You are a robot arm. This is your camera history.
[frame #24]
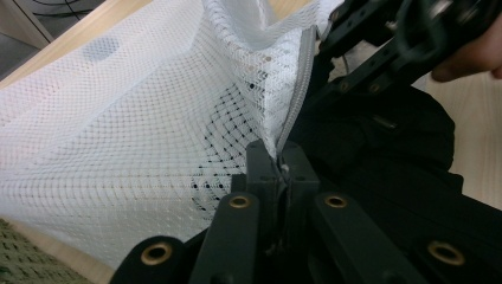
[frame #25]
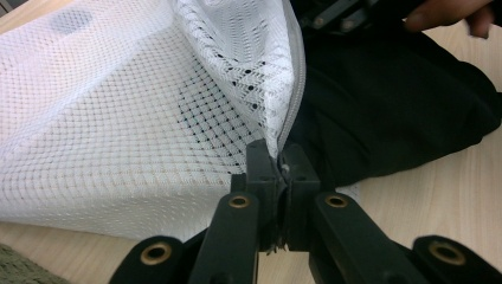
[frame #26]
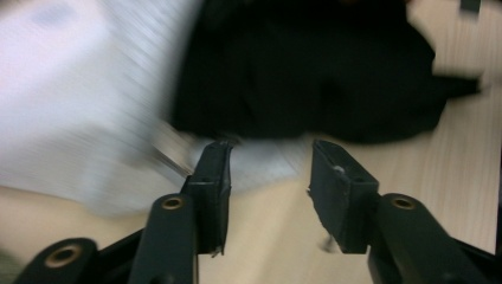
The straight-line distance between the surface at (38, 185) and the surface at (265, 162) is 214 mm.
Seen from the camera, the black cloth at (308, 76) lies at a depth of 214 mm.
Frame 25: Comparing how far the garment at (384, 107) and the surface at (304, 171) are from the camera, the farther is the garment at (384, 107).
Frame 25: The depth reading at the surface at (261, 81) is 120 mm.
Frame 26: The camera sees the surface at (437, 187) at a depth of 226 mm.
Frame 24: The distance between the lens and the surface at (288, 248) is 81 mm.
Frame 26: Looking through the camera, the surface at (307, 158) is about 246 mm away.
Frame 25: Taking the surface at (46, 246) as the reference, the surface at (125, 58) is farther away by 78 mm.
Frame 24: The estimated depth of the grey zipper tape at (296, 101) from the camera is 118 mm.
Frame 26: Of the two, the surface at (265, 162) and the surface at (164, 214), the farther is the surface at (265, 162).
